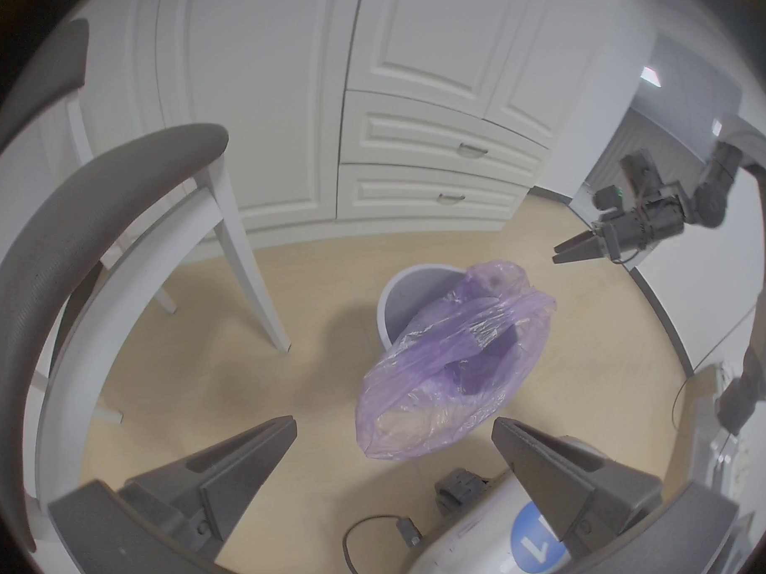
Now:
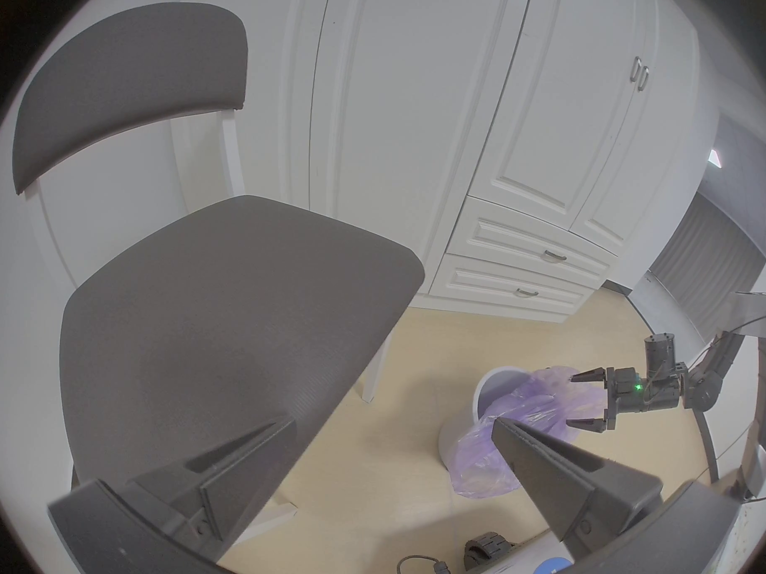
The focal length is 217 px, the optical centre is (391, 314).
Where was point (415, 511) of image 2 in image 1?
[367, 462]
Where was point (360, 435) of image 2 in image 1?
[285, 391]
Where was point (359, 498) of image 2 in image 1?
[300, 463]
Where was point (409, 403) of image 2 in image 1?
[334, 341]
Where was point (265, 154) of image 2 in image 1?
[120, 118]
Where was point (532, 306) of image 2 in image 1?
[462, 213]
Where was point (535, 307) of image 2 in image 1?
[465, 215]
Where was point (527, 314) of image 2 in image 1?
[459, 224]
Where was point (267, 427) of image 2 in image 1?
on the gripper
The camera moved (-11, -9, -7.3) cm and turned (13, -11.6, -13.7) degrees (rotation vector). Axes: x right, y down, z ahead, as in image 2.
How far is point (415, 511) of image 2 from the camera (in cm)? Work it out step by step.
Same point in image 1: (367, 462)
Lens distortion: too large to triangulate
Depth ≈ 38.4 cm
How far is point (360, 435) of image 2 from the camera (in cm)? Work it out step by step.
Same point in image 1: (285, 391)
Lens distortion: too large to triangulate
Depth ≈ 49.1 cm
